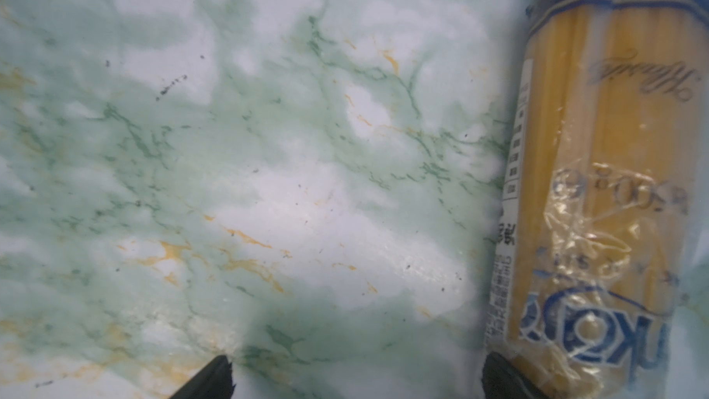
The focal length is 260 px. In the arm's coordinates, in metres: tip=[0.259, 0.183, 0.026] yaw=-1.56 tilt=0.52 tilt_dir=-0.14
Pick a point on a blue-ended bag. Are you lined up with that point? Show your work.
Blue-ended bag: pixel (601, 195)
Spot straight below the gripper: (349, 350)
Gap right in the picture: about 0.079 m
Gap up in the picture: about 0.058 m
Picture right, in the arm's axes = (cos(yaw), sin(yaw)) = (cos(-1.56), sin(-1.56)) = (0.011, -1.000)
Picture up, in the arm's axes = (-sin(yaw), cos(yaw)) = (1.000, 0.011)
Move = gap right * picture right + gap up * picture up = 0.079 * (0.011, -1.000) + 0.058 * (1.000, 0.011) = (0.059, -0.078) m
New position = tip + move = (0.259, 0.183) + (0.059, -0.078) = (0.318, 0.105) m
Distance to move = sqrt(0.059^2 + (-0.078)^2) = 0.098 m
Lined up (within 0.02 m)? 0.098 >= 0.02, so no
